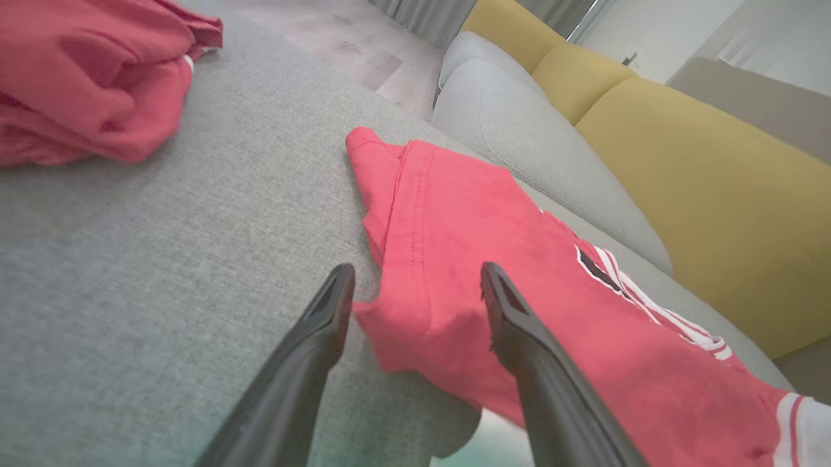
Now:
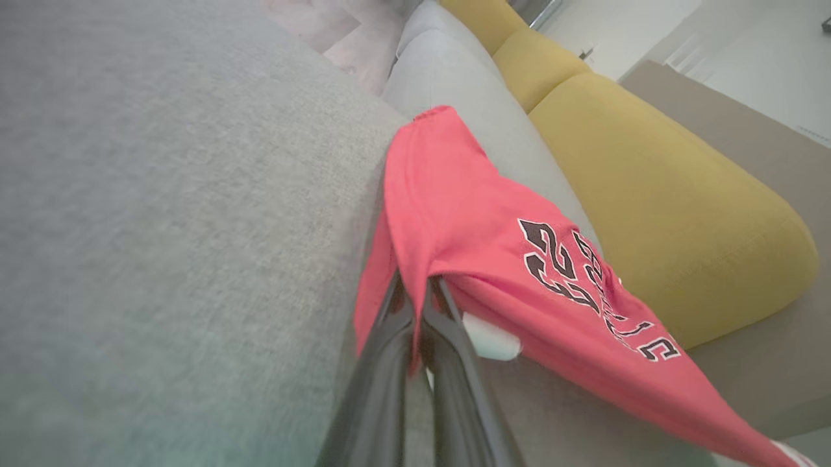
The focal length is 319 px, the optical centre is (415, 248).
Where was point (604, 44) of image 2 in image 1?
[648, 47]
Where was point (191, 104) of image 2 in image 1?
[330, 157]
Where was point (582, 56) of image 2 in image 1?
[625, 62]
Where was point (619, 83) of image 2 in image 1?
[669, 84]
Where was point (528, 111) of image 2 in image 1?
[575, 123]
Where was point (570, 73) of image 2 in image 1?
[615, 81]
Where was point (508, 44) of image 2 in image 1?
[546, 60]
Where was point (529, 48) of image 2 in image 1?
[569, 62]
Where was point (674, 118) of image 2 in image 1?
[735, 114]
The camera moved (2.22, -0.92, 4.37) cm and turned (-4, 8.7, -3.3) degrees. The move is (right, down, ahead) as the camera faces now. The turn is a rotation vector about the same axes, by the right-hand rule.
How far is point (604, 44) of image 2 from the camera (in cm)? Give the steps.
Same point in image 1: (648, 47)
Lens distortion: too large to triangulate
Depth by eye ~ 181.3 cm
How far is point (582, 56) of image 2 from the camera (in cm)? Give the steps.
Same point in image 1: (625, 62)
Lens distortion: small
With the camera's turn undone = (625, 62) rotated by (4, -8.7, 3.3) degrees = (578, 59)
Shift in x = 578 - 582 = -4 px, too small to triangulate
Depth by eye ~ 195.5 cm
